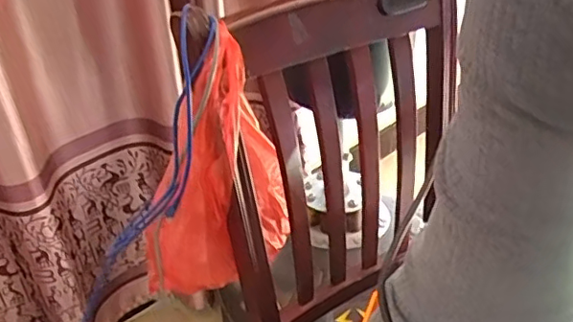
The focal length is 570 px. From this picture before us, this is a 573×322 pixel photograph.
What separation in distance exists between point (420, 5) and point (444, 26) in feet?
0.210

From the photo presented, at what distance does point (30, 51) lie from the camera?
1076 mm

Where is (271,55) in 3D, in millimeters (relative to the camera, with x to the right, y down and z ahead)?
(-17, -122, 658)

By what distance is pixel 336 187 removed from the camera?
80.9 centimetres

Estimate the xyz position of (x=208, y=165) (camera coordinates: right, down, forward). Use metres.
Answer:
(-0.090, 0.005, 0.655)

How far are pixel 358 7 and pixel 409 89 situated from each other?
14.8 cm

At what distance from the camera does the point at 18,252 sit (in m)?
1.179

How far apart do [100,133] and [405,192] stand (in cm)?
71.8

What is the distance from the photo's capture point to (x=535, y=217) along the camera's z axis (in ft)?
0.795

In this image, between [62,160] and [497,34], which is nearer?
[497,34]

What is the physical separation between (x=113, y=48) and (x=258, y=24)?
0.713m

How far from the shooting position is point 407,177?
0.859 meters

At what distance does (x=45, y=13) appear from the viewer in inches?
42.45

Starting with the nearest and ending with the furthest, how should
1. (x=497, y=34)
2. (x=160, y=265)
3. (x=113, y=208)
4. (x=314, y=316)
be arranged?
(x=497, y=34), (x=160, y=265), (x=314, y=316), (x=113, y=208)

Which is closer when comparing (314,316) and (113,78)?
(314,316)

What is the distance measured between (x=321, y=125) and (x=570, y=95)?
0.556 metres

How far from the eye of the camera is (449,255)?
287 millimetres

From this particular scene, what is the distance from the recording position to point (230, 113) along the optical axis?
0.630 metres

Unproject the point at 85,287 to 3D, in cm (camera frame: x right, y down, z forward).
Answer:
(-47.4, 30.0, 134.9)

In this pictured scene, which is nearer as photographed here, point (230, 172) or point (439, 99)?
point (230, 172)

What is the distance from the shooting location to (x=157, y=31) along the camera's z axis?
4.113ft

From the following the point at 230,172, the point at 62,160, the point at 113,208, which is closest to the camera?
the point at 230,172

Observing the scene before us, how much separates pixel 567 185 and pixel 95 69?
1160mm
